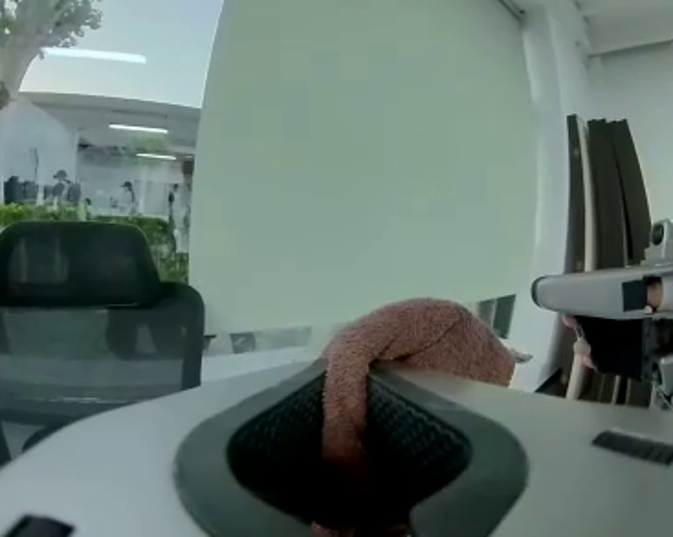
**Question:** Which one's nearer, the spot at pixel (230, 220) or the cloth at pixel (400, 341)?
**Answer:** cloth at pixel (400, 341)

**Question:** Give me the range from the camera to the spot at pixel (437, 46). Give it in metres. Just the number.
**Answer:** 0.889

**Question:** What distance is the spot at pixel (327, 43) from the camera at in metres? Just the number.
**Answer:** 0.688

